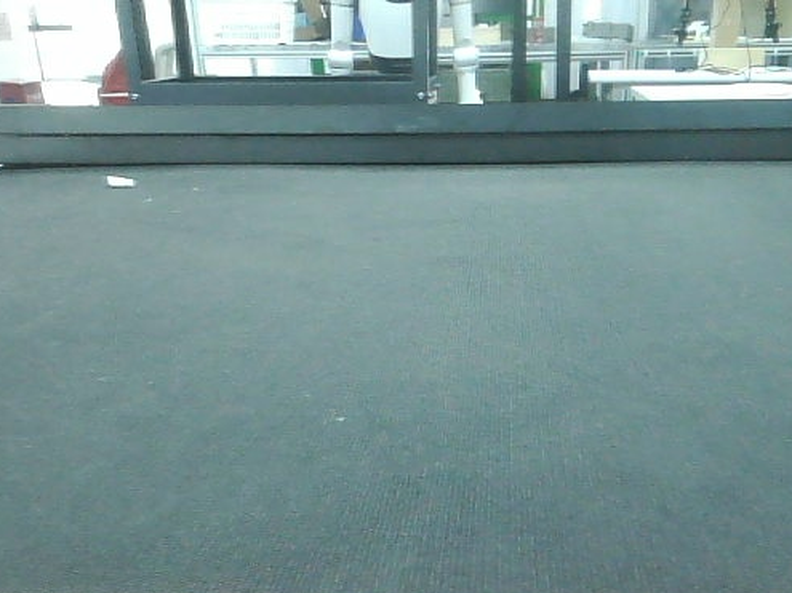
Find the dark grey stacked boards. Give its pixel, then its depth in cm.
(776, 128), 105.1 cm
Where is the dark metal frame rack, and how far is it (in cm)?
(421, 88), 181.1 cm
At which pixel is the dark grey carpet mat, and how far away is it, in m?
(717, 389), 0.429 m
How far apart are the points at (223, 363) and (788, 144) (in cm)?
87.8
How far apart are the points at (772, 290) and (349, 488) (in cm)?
37.8
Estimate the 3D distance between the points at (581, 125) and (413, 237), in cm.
41.8
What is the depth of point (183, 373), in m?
0.470
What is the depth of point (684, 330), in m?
0.513
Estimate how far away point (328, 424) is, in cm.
40.5
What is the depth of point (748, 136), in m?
1.046
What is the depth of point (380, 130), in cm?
108.1
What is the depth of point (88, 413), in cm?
42.1
